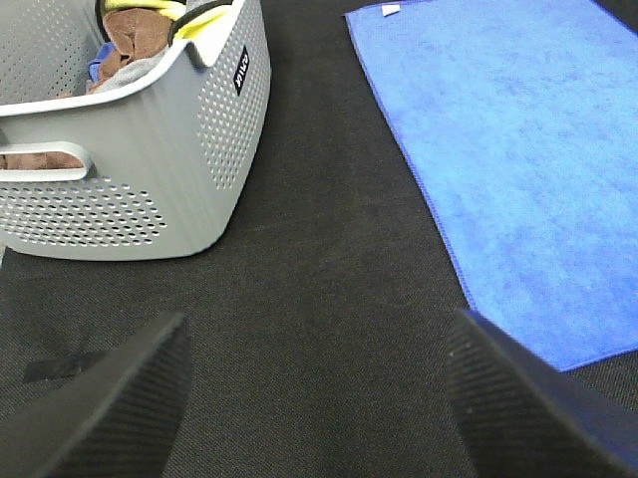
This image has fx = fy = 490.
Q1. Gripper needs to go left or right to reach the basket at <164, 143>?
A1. left

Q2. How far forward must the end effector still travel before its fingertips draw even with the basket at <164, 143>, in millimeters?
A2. 261

